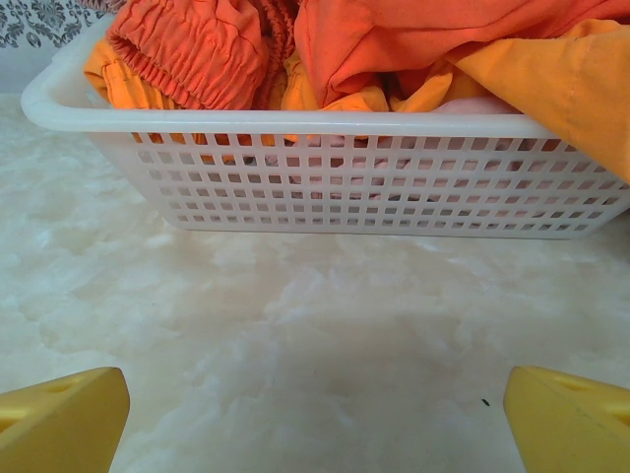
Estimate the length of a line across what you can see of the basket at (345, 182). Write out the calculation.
Actual span ≈ 31.4 cm
Opposite edges: (23, 93), (593, 229)
Apparent span = √((593 − 23)² + (229 − 93)²) = 586 px
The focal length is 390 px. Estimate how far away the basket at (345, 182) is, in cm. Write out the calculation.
Distance from the camera = focal length × actual span ÷ apparent span = 390 × 31.4 ÷ 586 = 20.9 cm
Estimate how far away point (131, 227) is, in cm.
26.5
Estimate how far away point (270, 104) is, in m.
0.25
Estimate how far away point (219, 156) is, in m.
0.18
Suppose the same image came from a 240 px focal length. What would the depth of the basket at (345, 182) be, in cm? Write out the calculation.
Distance from the camera = focal length × actual span ÷ apparent span = 240 × 31.4 ÷ 586 = 12.9 cm
